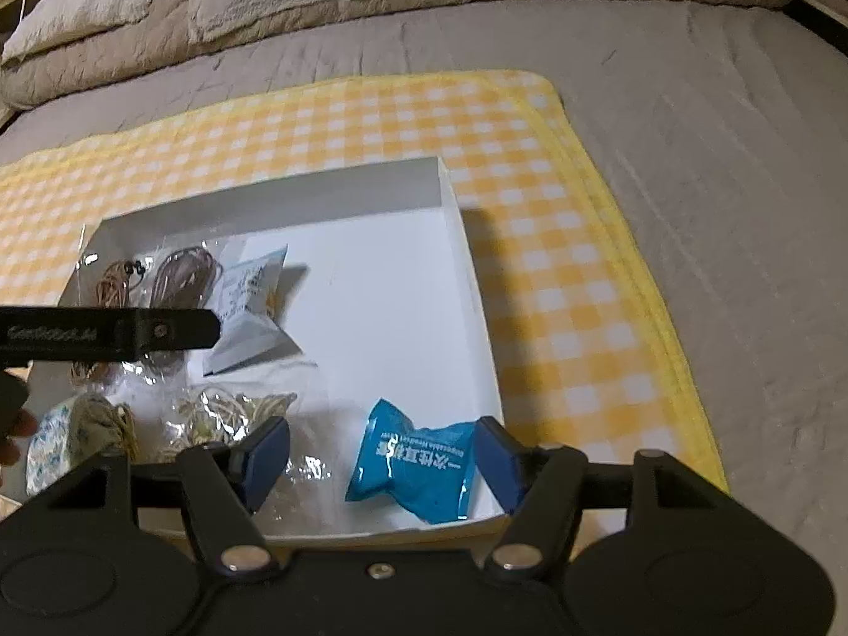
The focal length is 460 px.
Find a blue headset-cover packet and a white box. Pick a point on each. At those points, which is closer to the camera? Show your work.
Blue headset-cover packet: pixel (425, 469), depth ≈ 22.9 cm
White box: pixel (383, 306), depth ≈ 32.2 cm
Compare the depths: 22.9 < 32.2
Closer: blue headset-cover packet
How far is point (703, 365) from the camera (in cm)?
25.6
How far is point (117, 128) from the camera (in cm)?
60.7
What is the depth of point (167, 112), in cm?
60.4
